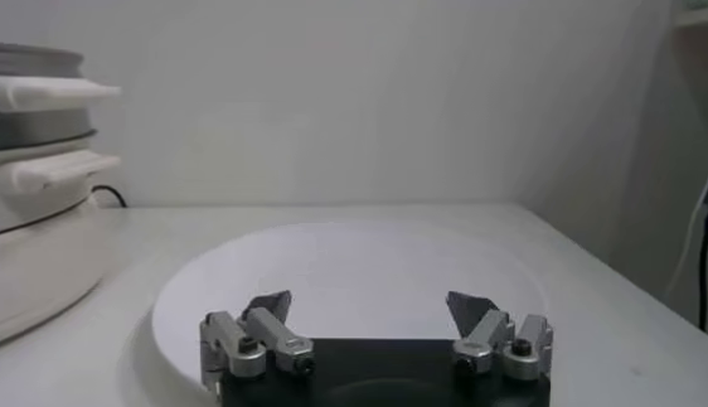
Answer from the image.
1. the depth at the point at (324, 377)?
14.1 cm
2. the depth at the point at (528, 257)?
46.9 cm
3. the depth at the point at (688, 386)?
27.1 cm
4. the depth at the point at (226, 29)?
60.1 cm
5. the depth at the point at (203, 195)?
67.3 cm
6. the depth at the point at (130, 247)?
51.0 cm
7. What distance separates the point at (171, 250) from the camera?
50.4 cm
